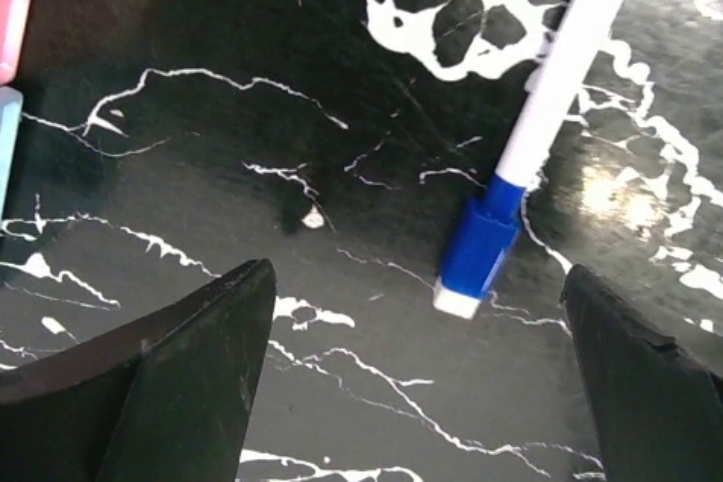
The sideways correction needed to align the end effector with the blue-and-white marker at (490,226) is 1.7 centimetres right.
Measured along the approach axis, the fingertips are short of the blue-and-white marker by 1.0 centimetres.
